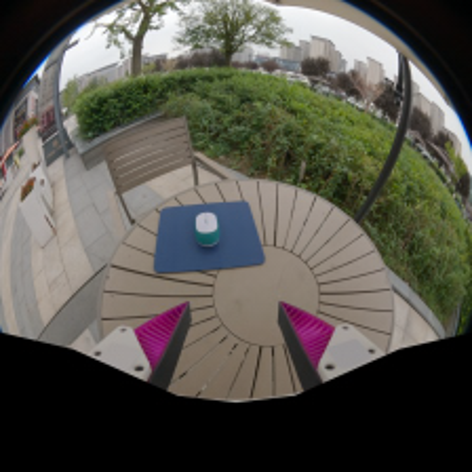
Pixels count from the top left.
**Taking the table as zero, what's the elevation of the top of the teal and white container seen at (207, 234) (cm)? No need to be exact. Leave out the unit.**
5

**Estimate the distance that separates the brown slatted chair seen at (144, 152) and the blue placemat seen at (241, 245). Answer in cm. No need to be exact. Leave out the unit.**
72

